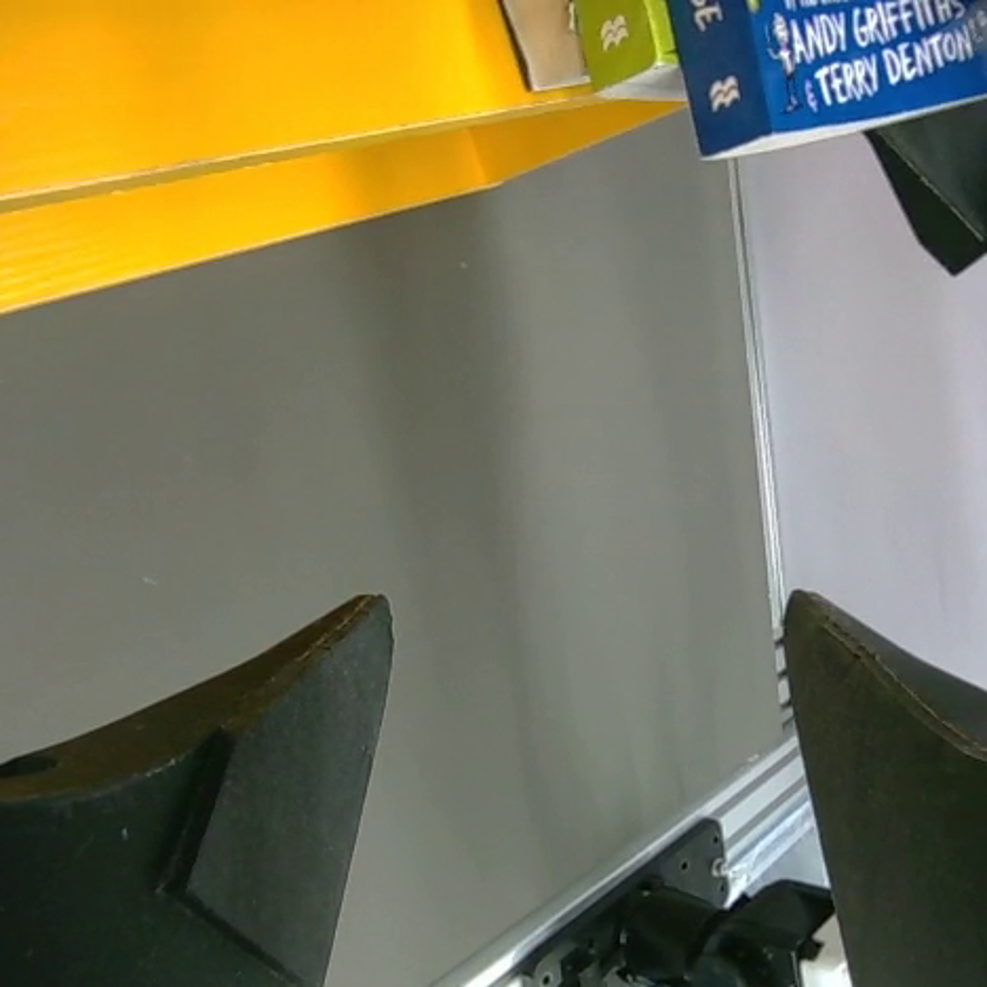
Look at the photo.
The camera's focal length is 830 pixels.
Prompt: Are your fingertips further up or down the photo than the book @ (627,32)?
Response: Down.

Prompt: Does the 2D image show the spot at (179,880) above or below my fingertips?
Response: Below.

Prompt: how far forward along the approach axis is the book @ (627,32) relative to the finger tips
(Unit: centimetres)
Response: ~15.4 cm.

